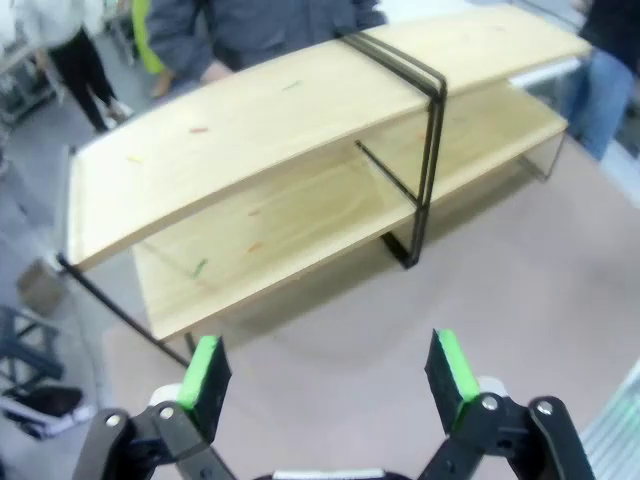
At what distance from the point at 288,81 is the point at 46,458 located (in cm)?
177.0

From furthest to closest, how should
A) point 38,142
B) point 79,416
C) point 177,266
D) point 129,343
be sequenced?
1. point 38,142
2. point 79,416
3. point 129,343
4. point 177,266

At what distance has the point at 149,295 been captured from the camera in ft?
1.513

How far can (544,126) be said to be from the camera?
22.64 inches

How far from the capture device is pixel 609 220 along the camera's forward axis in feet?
2.071

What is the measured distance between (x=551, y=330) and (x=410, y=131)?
427 millimetres

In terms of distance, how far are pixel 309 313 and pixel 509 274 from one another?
367mm

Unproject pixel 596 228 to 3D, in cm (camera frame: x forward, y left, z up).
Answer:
(62.6, -59.6, 3.7)

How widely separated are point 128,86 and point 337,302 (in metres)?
3.211

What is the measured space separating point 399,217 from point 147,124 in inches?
13.80

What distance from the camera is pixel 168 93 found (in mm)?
2548

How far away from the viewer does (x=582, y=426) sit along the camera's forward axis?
16.96 inches

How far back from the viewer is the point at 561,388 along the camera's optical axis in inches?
18.68

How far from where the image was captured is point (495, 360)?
52.1 cm

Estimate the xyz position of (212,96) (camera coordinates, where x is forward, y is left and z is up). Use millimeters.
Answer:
(397, 129, 178)

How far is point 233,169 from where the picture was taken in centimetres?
31.8

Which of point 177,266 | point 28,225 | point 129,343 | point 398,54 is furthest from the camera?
point 28,225

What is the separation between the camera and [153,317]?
17.40 inches

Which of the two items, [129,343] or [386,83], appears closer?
[386,83]

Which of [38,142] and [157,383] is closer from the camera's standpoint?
[157,383]

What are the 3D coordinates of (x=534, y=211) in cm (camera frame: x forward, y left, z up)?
(66.8, -44.7, 7.1)

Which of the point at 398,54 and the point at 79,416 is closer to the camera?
the point at 398,54

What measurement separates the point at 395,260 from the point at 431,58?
35.6 centimetres
